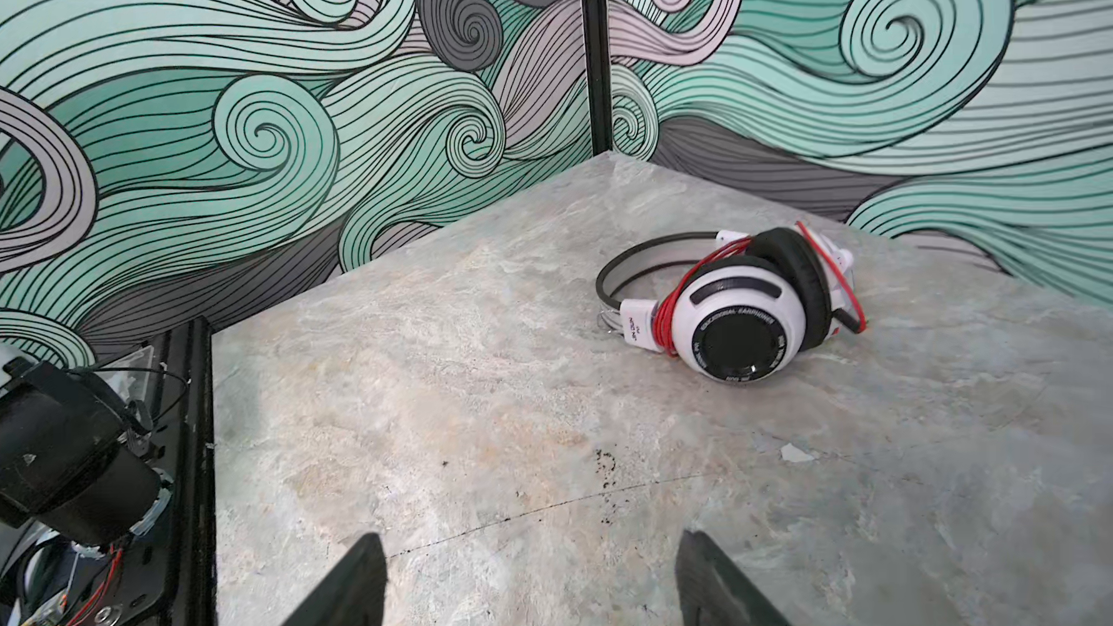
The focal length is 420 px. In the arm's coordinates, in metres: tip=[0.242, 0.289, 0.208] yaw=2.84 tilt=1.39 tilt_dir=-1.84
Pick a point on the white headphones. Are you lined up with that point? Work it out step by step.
White headphones: at (760, 299)
Where the gripper would land if it went straight down: below the picture
Error right in the picture ≈ 0.159 m
Error up in the picture ≈ 0.208 m
Picture right, in the arm's axes = (cos(yaw), sin(yaw)) = (cos(2.84), sin(2.84)) = (-0.955, 0.297)
Picture up, in the arm's axes = (-sin(yaw), cos(yaw)) = (-0.297, -0.955)
Move = error right × picture right + error up × picture up = 0.159 × (-0.955, 0.297) + 0.208 × (-0.297, -0.955) = (-0.214, -0.151) m
Target = tip + move = (0.242, 0.289) + (-0.214, -0.151) = (0.028, 0.138) m
Length of the move = √((-0.214)² + (-0.151)²) = 0.262 m
Lined up (within 0.02 m)? 0.262 ≥ 0.02, so no
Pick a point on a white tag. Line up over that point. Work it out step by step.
White tag: at (635, 307)
Where the gripper would land if it went straight down: below the picture
Error right in the picture ≈ 0.079 m
Error up in the picture ≈ 0.257 m
Picture right, in the arm's axes = (cos(yaw), sin(yaw)) = (cos(2.84), sin(2.84)) = (-0.955, 0.297)
Picture up, in the arm's axes = (-sin(yaw), cos(yaw)) = (-0.297, -0.955)
Move = error right × picture right + error up × picture up = 0.079 × (-0.955, 0.297) + 0.257 × (-0.297, -0.955) = (-0.152, -0.222) m
Target = tip + move = (0.242, 0.289) + (-0.152, -0.222) = (0.090, 0.067) m
Length of the move = √((-0.152)² + (-0.222)²) = 0.269 m
Already lined up (within 0.02 m)? 0.269 ≥ 0.02, so no
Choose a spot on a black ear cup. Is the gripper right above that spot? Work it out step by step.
Black ear cup: at (777, 245)
Where the gripper would land if it went straight down: below the picture
Error right in the picture ≈ 0.195 m
Error up in the picture ≈ 0.264 m
Picture right, in the arm's axes = (cos(yaw), sin(yaw)) = (cos(2.84), sin(2.84)) = (-0.955, 0.297)
Picture up, in the arm's axes = (-sin(yaw), cos(yaw)) = (-0.297, -0.955)
Move = error right × picture right + error up × picture up = 0.195 × (-0.955, 0.297) + 0.264 × (-0.297, -0.955) = (-0.265, -0.194) m
Target = tip + move = (0.242, 0.289) + (-0.265, -0.194) = (-0.023, 0.095) m
Length of the move = √((-0.265)² + (-0.194)²) = 0.328 m
Lined up (within 0.02 m)? 0.328 ≥ 0.02, so no
